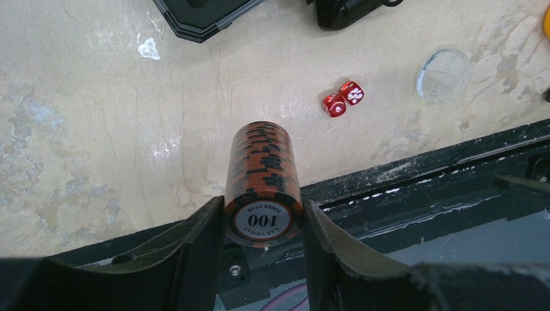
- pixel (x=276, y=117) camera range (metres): 0.286
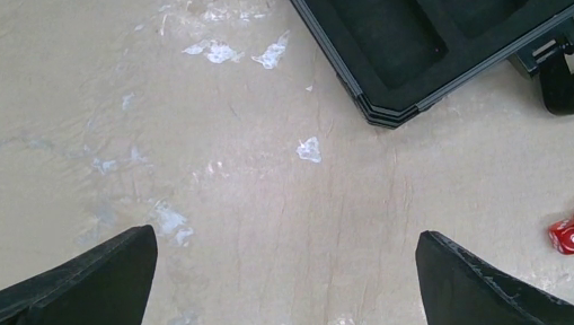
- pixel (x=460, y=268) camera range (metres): 0.106
